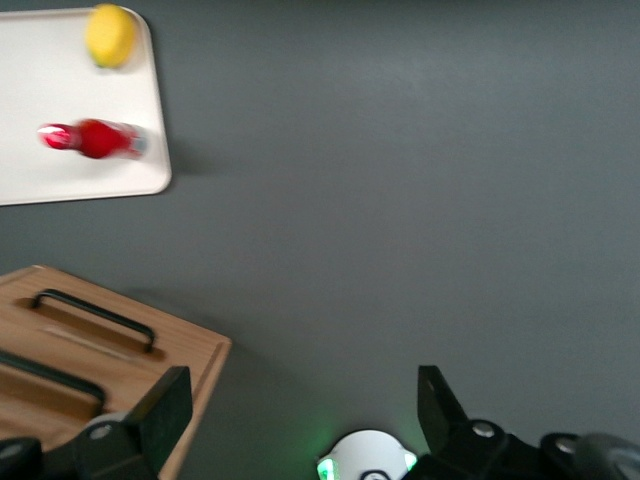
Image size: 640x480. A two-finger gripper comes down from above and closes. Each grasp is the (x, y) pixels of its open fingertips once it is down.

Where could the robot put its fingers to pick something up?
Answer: [[81, 115], [82, 161]]

